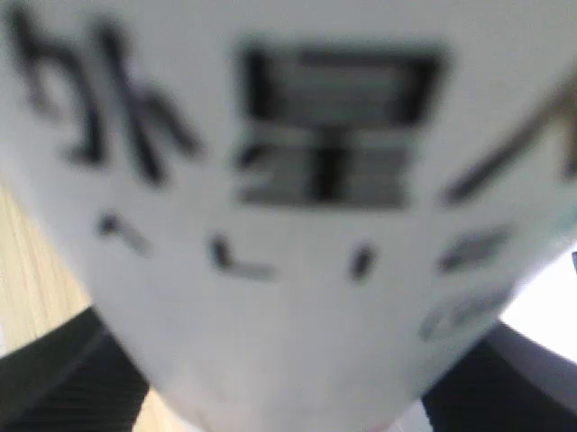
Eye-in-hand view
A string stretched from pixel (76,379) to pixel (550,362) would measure 7.7cm.
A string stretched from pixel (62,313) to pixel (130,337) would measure 28.8cm.
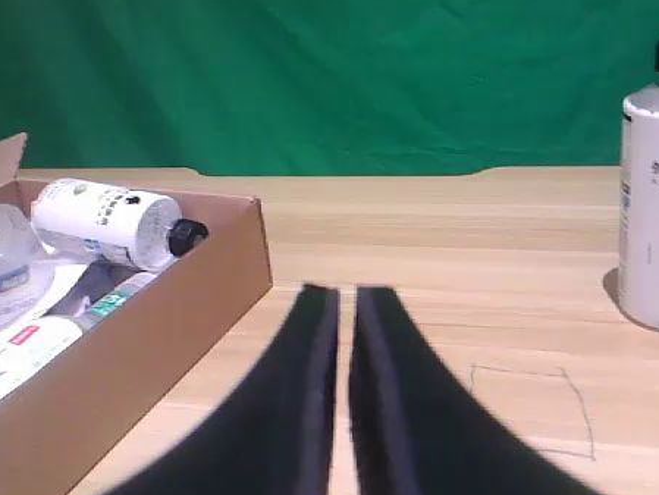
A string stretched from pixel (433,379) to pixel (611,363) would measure 41.4cm.
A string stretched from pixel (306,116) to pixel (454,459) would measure 105.7cm.
